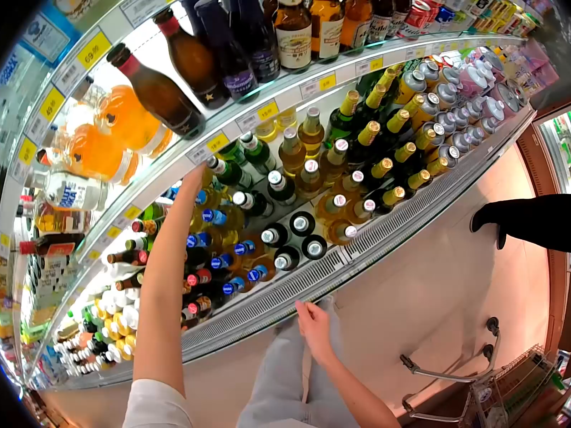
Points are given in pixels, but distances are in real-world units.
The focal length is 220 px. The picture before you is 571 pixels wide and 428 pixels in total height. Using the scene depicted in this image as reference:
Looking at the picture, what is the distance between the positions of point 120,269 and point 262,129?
25.38 inches

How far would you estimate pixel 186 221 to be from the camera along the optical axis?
35.1 cm

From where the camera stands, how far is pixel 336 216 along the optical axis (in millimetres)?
582

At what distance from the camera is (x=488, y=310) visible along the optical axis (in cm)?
106.6

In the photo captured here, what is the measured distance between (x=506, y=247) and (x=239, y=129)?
1867 mm

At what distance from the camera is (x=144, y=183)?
36.6cm

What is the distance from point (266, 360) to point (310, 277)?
35.2cm

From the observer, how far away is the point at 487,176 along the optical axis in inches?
42.45

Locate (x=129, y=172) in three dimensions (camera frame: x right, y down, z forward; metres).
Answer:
(-0.314, -0.085, 0.354)

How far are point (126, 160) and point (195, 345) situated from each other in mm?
728

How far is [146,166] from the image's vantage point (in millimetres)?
362

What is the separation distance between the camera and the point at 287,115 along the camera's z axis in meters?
0.601

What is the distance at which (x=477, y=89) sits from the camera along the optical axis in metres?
0.474

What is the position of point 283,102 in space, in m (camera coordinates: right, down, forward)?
(-0.007, -0.205, 0.369)

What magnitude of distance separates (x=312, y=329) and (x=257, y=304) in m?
0.462

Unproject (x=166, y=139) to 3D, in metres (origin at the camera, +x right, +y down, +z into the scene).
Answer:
(-0.213, -0.131, 0.333)

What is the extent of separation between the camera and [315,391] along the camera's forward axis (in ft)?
1.571

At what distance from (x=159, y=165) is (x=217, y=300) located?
1.271ft
